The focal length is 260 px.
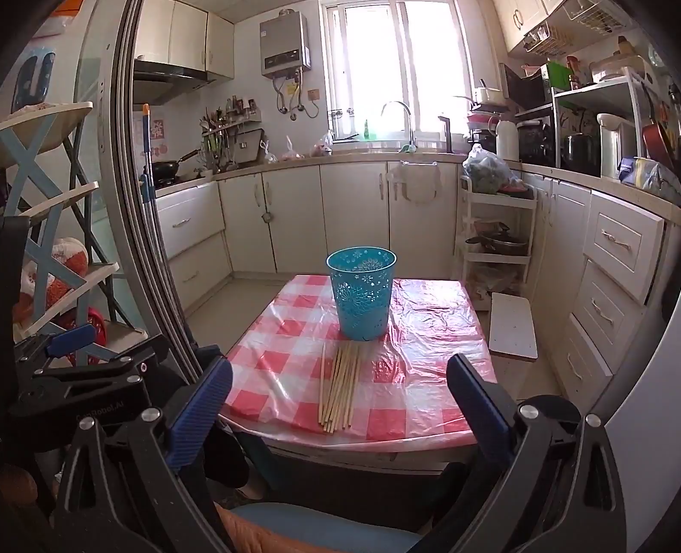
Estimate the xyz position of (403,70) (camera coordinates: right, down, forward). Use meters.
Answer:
(0.458, -1.519, 1.464)

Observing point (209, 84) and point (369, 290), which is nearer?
point (369, 290)

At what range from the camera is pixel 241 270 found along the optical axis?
1.797 metres

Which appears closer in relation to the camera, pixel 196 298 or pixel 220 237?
pixel 196 298

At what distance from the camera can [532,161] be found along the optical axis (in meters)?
1.109

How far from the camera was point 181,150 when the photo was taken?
1740 millimetres

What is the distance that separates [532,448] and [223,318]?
1.554 metres

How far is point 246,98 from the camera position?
1689 mm

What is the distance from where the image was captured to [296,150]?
1826mm

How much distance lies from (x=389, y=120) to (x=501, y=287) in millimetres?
1377

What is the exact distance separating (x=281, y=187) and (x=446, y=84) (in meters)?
1.428

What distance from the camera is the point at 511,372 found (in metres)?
0.649

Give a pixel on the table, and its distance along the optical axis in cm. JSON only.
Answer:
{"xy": [430, 341], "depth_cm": 49.6}

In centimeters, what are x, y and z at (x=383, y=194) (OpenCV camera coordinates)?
(23.1, -44.2, 135.7)

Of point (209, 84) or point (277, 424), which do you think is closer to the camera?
point (277, 424)

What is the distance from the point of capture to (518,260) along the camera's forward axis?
41.69 inches

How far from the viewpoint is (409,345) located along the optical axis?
1.617 feet

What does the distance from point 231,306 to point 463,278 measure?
1324 millimetres

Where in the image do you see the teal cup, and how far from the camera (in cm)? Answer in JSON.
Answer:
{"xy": [362, 294], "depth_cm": 46.6}
